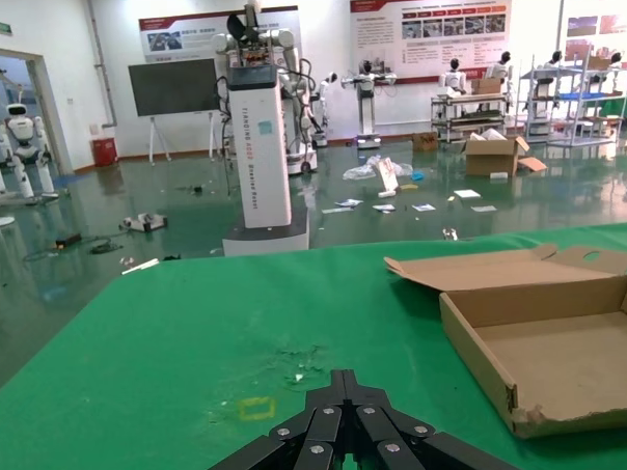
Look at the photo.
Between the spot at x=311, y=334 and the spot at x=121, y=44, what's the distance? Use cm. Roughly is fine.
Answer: 705cm.
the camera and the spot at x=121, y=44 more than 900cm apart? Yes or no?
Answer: No.
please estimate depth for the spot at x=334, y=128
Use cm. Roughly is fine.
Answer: 645cm.
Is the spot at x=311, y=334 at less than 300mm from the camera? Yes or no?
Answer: No.
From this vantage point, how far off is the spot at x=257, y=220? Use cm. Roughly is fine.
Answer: 247cm.
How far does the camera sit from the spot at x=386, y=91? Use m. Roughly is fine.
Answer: 6.38m.
